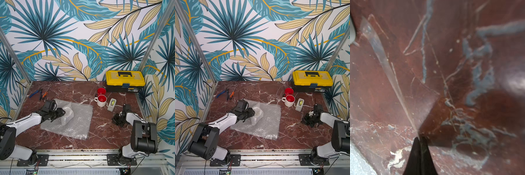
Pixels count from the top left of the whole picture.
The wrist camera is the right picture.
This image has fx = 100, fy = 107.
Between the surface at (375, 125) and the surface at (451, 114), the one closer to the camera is the surface at (451, 114).
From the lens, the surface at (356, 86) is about 0.095 metres away.
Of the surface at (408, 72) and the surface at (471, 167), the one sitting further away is the surface at (471, 167).
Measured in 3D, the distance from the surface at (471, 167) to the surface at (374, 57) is 0.116 metres.
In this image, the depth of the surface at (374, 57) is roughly 0.071 metres.
